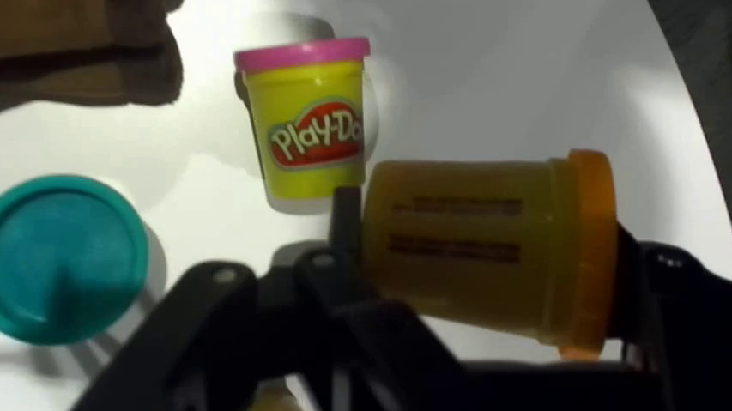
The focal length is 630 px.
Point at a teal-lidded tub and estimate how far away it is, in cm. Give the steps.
Location: (56, 259)
Edge pixels: (56, 175), (56, 345)
Size in pixels = 345 - 175 = 170 px
Physical size ~ 5.0 cm
Depth = focal length * physical size / size in pixels = 630 * 5.0 / 170 = 18.5 cm
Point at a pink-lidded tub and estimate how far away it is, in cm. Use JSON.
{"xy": [311, 125], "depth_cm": 21.7}
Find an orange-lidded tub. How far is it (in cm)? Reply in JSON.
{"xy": [471, 245], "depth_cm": 13.9}
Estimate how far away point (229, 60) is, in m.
0.25
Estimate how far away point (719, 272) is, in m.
0.30
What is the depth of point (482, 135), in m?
0.28
